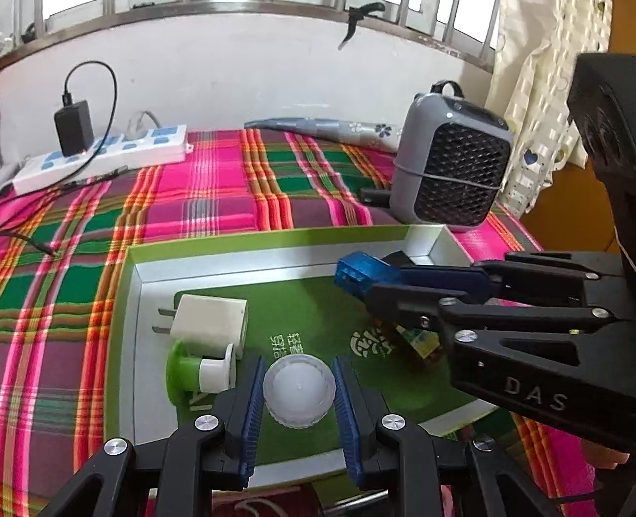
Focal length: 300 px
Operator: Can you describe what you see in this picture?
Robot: Black gripper jaws with blue pads reach over a shallow green and white box holding a white charger and other small items, on a colourful plaid cloth with a power strip and a grey device behind it.
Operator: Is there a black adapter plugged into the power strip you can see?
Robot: Yes, a black adapter is plugged into it.
Operator: Measure the round translucent white cap located at 299,390 to pixel 527,111, straight line. A rough figure will do. Tell me briefly.
Robot: Approximately 69 centimetres.
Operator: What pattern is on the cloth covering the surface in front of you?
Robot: Multicoloured plaid
